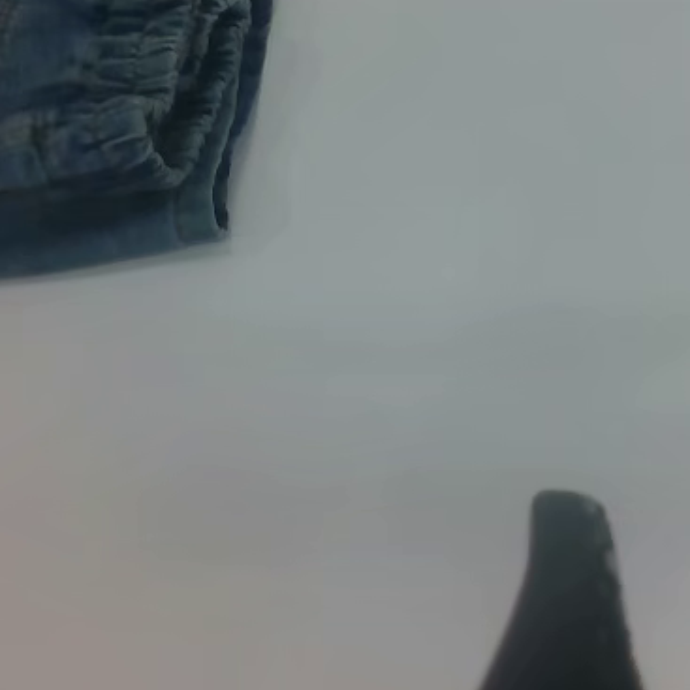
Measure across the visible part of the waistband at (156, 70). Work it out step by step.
Physical size: about 7.7 cm
Edges: (88, 56), (254, 92)
Size in the image = sqrt((254 - 88)^2 + (92 - 56)^2) = 170 px
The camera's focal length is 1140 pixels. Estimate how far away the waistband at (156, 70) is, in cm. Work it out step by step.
Distance from the camera = focal length * physical size / size in the image = 1140 * 7.7 / 170 = 51.6 cm
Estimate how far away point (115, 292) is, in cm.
48.4
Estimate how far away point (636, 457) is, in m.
0.432
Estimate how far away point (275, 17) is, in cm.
57.1
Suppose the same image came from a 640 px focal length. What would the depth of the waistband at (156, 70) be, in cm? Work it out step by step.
Distance from the camera = focal length * physical size / size in the image = 640 * 7.7 / 170 = 29.0 cm
